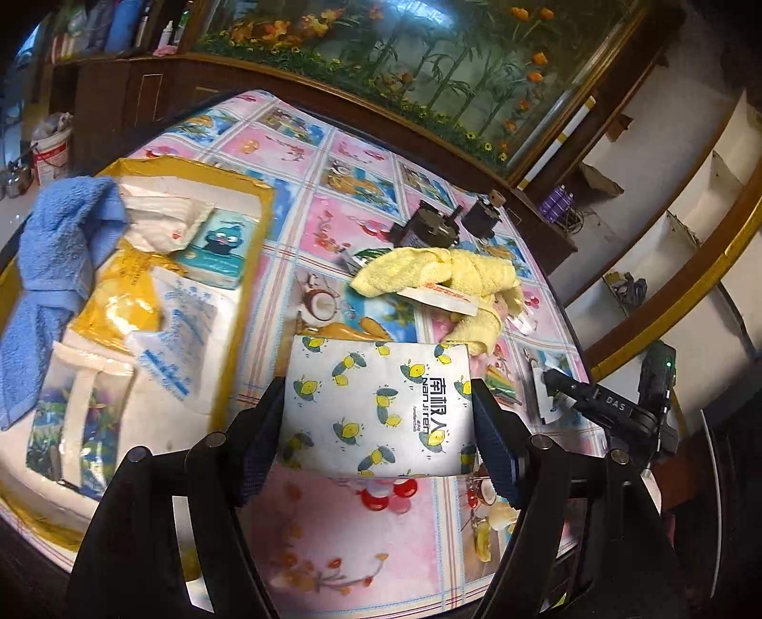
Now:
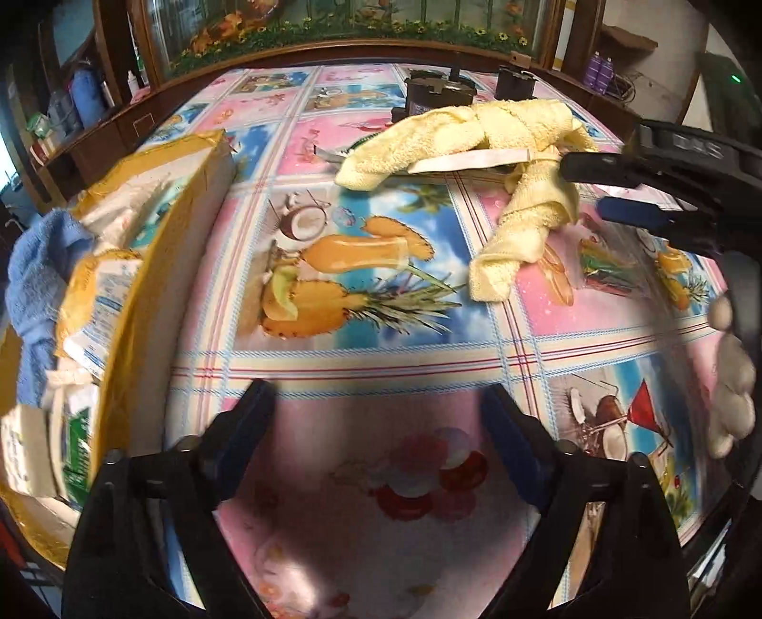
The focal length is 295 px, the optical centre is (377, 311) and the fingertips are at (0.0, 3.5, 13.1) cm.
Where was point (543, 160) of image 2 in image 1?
[483, 310]
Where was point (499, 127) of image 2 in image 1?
[463, 273]
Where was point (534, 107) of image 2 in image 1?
[491, 267]
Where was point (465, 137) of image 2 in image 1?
[438, 275]
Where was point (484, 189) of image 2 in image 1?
[436, 313]
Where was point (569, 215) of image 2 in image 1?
[487, 350]
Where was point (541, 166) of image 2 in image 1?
[481, 315]
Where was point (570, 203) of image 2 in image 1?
[490, 344]
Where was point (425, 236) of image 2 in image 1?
[396, 342]
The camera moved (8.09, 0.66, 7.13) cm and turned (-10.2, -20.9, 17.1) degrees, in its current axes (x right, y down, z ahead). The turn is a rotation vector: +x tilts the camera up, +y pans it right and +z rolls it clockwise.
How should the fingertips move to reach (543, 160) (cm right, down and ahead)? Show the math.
Same point in image 1: (483, 310)
Lens distortion: too large to triangulate
Estimated depth ≈ 15.5 cm
Right of the camera ≈ 11.1 cm
Down from the camera ≈ -10.1 cm
From the fingertips = (right, down, depth) - fingertips = (11.1, -10.1, 15.5) - (0.0, 3.5, 13.1) = (11.1, -13.6, 2.4) cm
Between the fingers? no
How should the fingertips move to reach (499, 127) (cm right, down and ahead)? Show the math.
Same point in image 1: (463, 273)
Lens distortion: too large to triangulate
Estimated depth ≈ 17.8 cm
Right of the camera ≈ 9.3 cm
Down from the camera ≈ -14.1 cm
From the fingertips = (right, down, depth) - fingertips = (9.3, -14.1, 17.8) - (0.0, 3.5, 13.1) = (9.3, -17.6, 4.7) cm
Between the fingers? no
